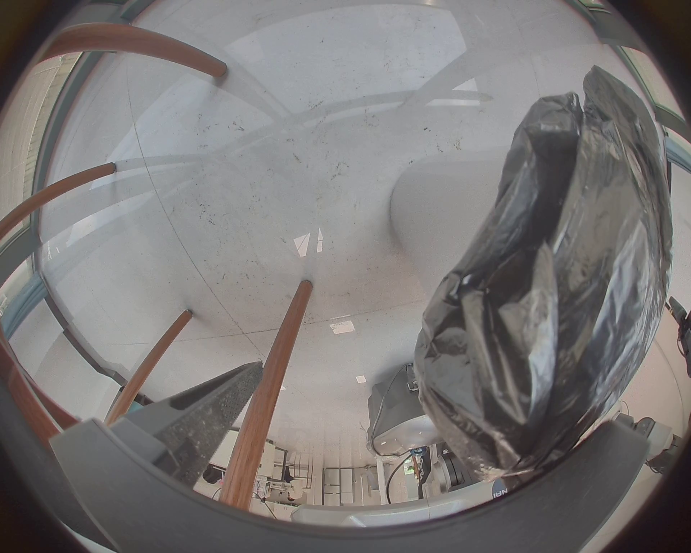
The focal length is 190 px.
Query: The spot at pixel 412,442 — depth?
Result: 0.327 metres
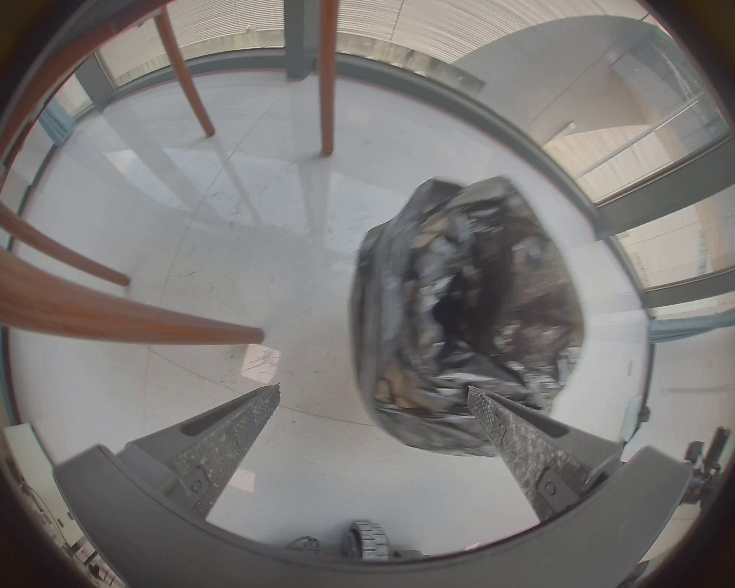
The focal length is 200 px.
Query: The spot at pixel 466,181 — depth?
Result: 0.516 metres
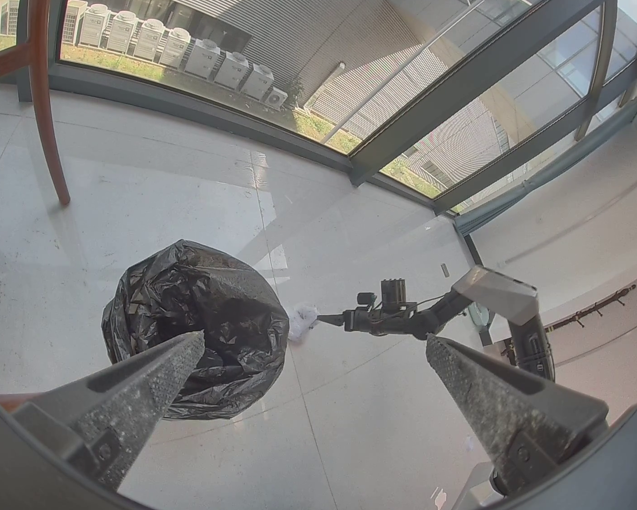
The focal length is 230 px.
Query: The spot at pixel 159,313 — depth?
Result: 0.269 metres
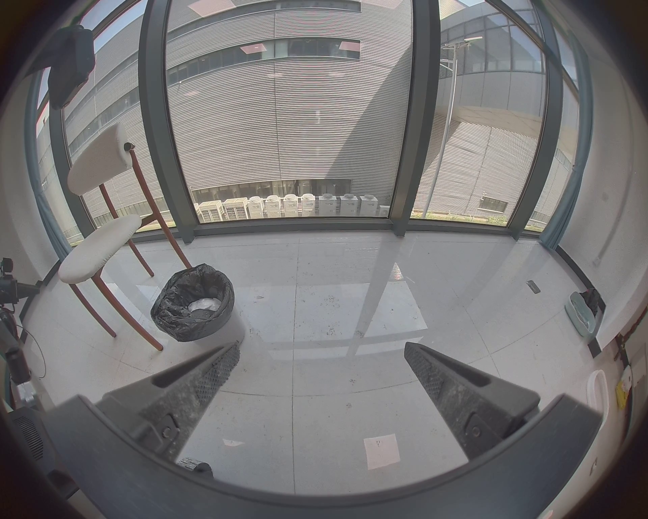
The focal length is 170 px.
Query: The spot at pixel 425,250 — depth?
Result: 1.034 metres
